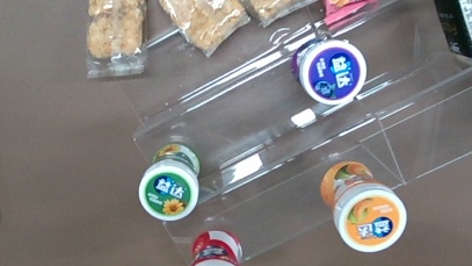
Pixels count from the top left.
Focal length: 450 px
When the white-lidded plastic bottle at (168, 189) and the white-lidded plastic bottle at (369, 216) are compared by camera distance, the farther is the white-lidded plastic bottle at (168, 189).
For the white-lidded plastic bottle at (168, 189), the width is 5.3 cm.
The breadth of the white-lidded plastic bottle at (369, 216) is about 5.0 cm.
